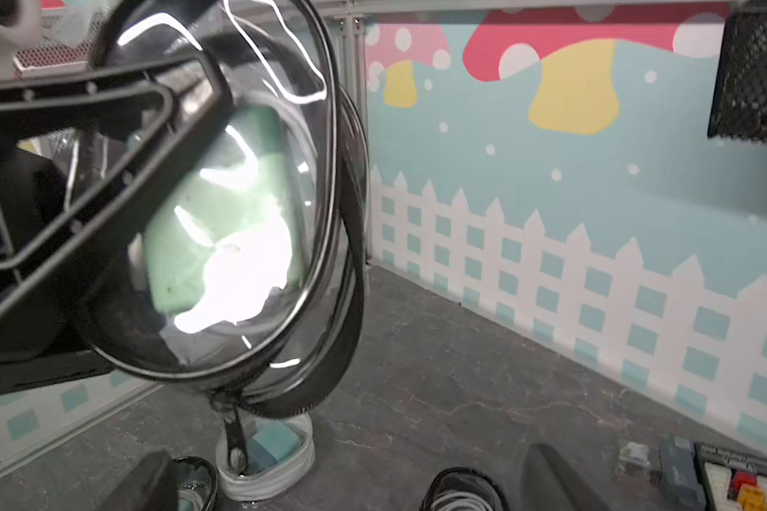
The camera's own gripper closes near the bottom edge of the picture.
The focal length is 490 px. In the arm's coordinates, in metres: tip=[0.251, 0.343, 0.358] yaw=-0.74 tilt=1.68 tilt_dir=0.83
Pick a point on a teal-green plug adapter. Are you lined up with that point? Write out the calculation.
Teal-green plug adapter: at (222, 221)
Going straight down, the gripper lands: below the image
Error right in the image ≈ -0.029 m
Error up in the image ≈ 0.042 m
Image right, in the arm's axes = (cos(yaw), sin(yaw)) = (cos(-0.74), sin(-0.74)) = (0.738, -0.674)
Image up, in the arm's axes = (-sin(yaw), cos(yaw)) = (0.674, 0.738)
Move = error right × image right + error up × image up = -0.029 × (0.738, -0.674) + 0.042 × (0.674, 0.738) = (0.007, 0.051) m
Target = tip + move = (0.251, 0.343) + (0.007, 0.051) = (0.258, 0.394) m
Length of the move = √(0.007² + 0.051²) = 0.051 m
Lined up (within 0.02 m)? 0.051 ≥ 0.02, so no
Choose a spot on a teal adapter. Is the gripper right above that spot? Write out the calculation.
Teal adapter: at (269, 458)
Going straight down, the gripper lands: below the image
Error right in the image ≈ -0.099 m
Error up in the image ≈ 0.303 m
Image right, in the arm's axes = (cos(yaw), sin(yaw)) = (cos(-0.74), sin(-0.74)) = (0.738, -0.674)
Image up, in the arm's axes = (-sin(yaw), cos(yaw)) = (0.674, 0.738)
Move = error right × image right + error up × image up = -0.099 × (0.738, -0.674) + 0.303 × (0.674, 0.738) = (0.131, 0.290) m
Target = tip + move = (0.251, 0.343) + (0.131, 0.290) = (0.382, 0.633) m
Length of the move = √(0.131² + 0.290²) = 0.318 m
Lined up (within 0.02 m)? 0.318 ≥ 0.02, so no
